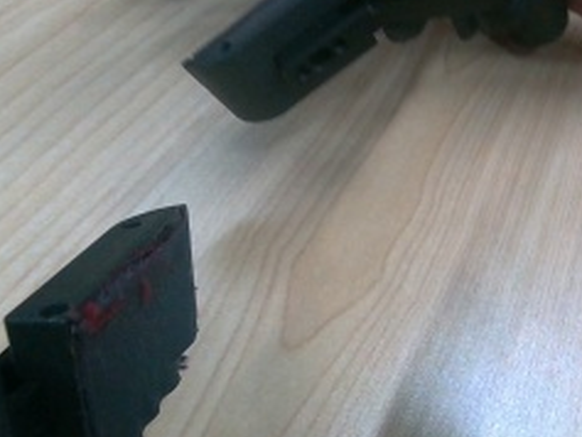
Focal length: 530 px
Guess how far point (322,28) is from the lens. [cm]
Answer:
12.0
Tell me the distance from the viewpoint to point (261,92). [cm]
Answer:
12.8
What's the depth of point (487,96) in this frame (cm)?
Answer:
19.3
Say which is nearer to the lens: point (249,340) or point (435,195).
Answer:
point (249,340)
Camera distance of point (399,20) (cm)?
Answer:
11.7
What's the depth of point (546,354) in this frame (cm)?
Answer:
13.4
